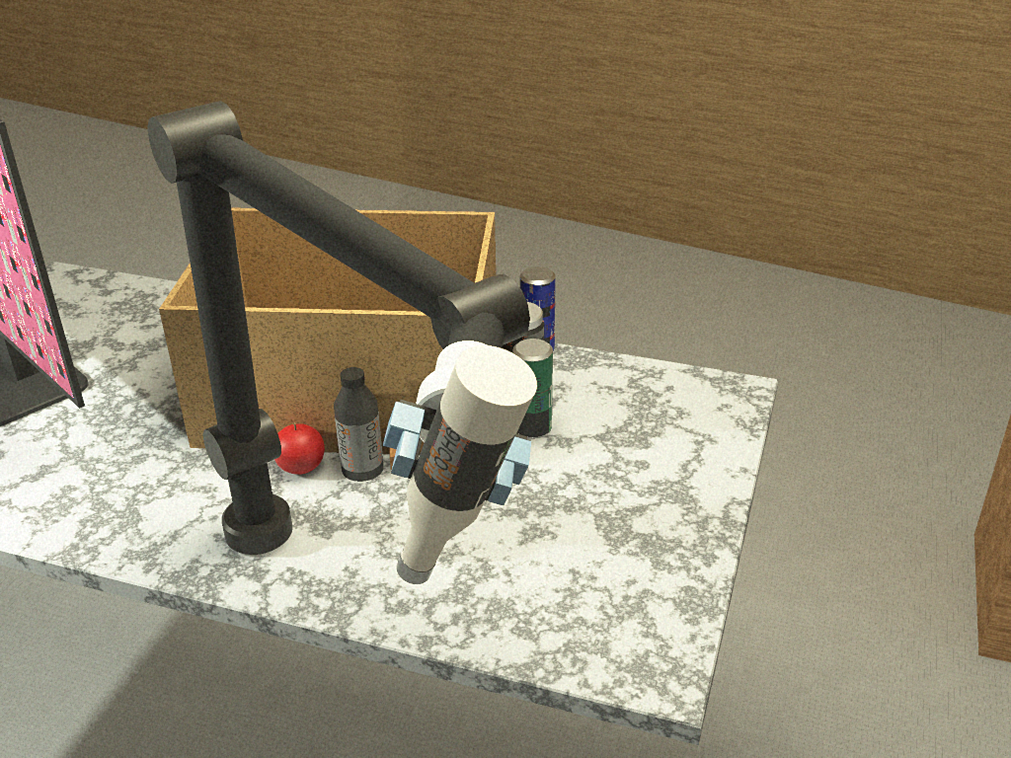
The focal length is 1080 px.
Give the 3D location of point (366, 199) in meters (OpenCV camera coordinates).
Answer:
(-0.568, -0.734, 4.410)

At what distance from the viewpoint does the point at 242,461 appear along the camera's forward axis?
1222mm

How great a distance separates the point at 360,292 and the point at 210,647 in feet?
3.761

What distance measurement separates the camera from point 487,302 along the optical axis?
960 millimetres

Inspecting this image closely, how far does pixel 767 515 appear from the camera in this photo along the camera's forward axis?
2760mm

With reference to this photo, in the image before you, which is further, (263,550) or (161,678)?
(161,678)

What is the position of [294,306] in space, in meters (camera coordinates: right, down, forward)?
(-0.329, -0.113, 1.679)

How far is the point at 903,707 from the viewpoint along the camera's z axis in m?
2.253

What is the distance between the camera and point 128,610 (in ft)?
8.255

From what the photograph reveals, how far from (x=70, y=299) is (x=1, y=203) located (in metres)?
0.581

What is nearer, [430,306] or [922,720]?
[430,306]

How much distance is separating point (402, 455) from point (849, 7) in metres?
3.014

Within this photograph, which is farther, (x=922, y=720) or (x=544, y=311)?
(x=922, y=720)

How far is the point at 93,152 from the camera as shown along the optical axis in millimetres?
4882

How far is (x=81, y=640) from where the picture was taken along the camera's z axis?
2442mm

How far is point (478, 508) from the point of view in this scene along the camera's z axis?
0.824 metres

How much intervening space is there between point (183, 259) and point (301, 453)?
2823 mm
